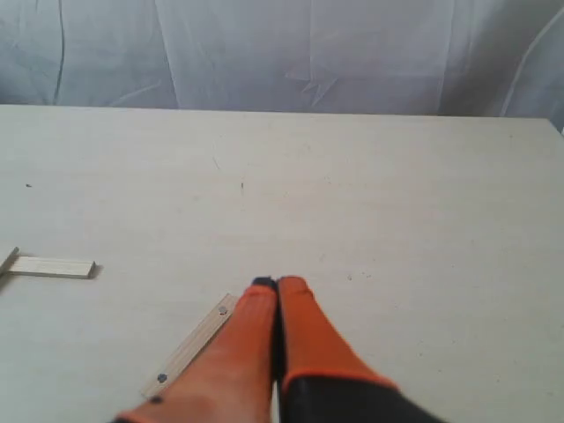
The point at (181, 354) sits 37.5 centimetres from the camera.
The point at (132, 241) sits 48.2 centimetres from the camera.
The point at (294, 196) sits 54.2 centimetres from the camera.
The point at (248, 328) sits 8.8 centimetres from the camera.
The point at (144, 79) sits 82.8 centimetres from the camera.
The point at (178, 243) sits 48.0 centimetres from the camera.
Straight-line distance, the point at (144, 79) to the point at (178, 243): 46.5 centimetres.
